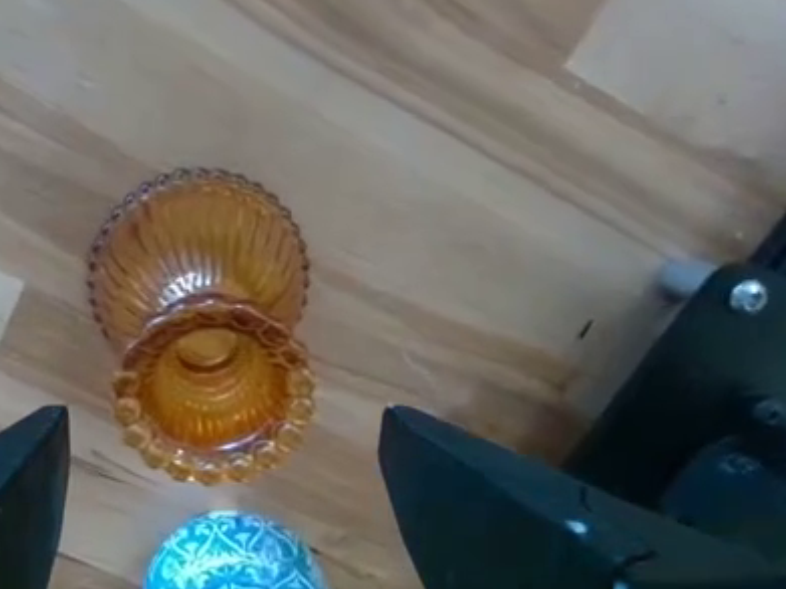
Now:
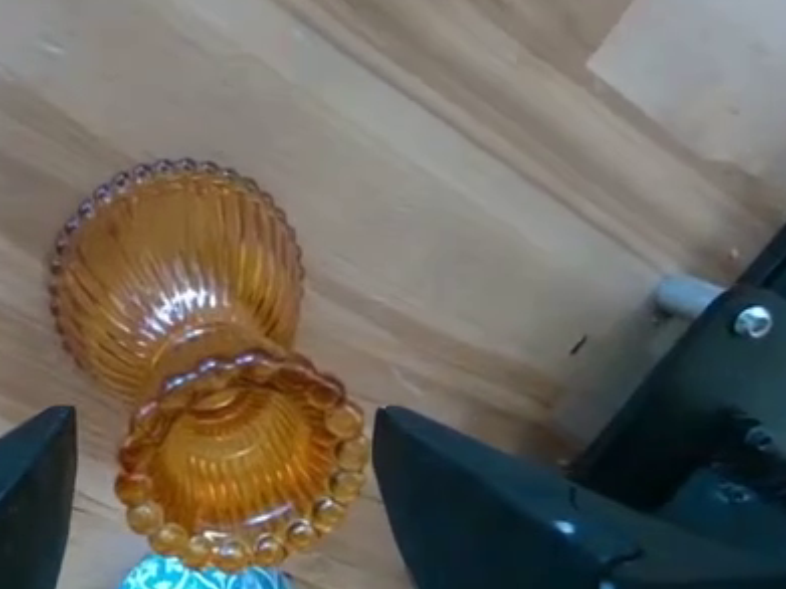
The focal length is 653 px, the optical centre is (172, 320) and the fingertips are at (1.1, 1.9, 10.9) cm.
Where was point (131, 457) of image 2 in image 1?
[122, 386]
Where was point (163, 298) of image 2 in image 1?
[175, 281]
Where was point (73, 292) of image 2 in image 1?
[104, 282]
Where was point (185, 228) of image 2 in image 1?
[195, 223]
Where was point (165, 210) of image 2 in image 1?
[178, 209]
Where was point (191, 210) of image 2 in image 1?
[201, 209]
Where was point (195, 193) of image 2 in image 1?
[205, 195]
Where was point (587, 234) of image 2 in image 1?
[587, 223]
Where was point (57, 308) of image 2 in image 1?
[94, 299]
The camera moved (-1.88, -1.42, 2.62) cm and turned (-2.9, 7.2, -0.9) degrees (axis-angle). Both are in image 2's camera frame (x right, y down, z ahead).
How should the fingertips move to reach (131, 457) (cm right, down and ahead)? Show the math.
Same point in image 1: (122, 386)
Lens distortion: small
Corrected for the turn = (122, 386) rotated by (2.9, -7.2, 0.9) degrees = (38, 352)
Parallax in y = 352 - 457 = -105 px
Pixels from centre = 352 - 320 = 32 px
Depth = (focal length · move down - pixels from centre · move ahead) / parallax = (653 · (-1.42) - 32 · 2.62) / (-105) = (-927.26 - 83.84) / (-105) = -1011.1 / (-105) = 9.6 cm
Right of the camera = (x - centre x) · depth / focal length = (131 - 172) · 9.6 / 653 = -0.6 cm
Down from the camera = (y - centre y) · depth / focal length = (457 - 320) · 9.6 / 653 = 2.0 cm
From the fingertips = (right, down, depth) - fingertips = (-0.6, 2.0, 9.6) - (1.1, 1.9, 10.9) = (-1.7, 0.1, -1.3) cm
Between the fingers? yes
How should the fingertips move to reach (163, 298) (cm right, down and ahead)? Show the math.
Same point in image 1: (175, 281)
Lens distortion: small
Corrected for the turn = (175, 281) rotated by (2.9, -7.2, 0.9) degrees = (93, 247)
Parallax in x = 93 - 163 = -70 px
Pixels from centre = 93 - 172 = -79 px
Depth = (focal length · move right - pixels from centre · move ahead) / parallax = (653 · (-1.88) - (-79) · 2.62) / (-70) = (-1227.64 - (-206.98)) / (-70) = -1020.66 / (-70) = 14.6 cm
Right of the camera = (x - centre x) · depth / focal length = (163 - 172) · 14.6 / 653 = -0.2 cm
Down from the camera = (y - centre y) · depth / focal length = (298 - 320) · 14.6 / 653 = -0.5 cm
From the fingertips = (right, down, depth) - fingertips = (-0.2, -0.5, 14.6) - (1.1, 1.9, 10.9) = (-1.3, -2.4, 3.7) cm
Between the fingers? no
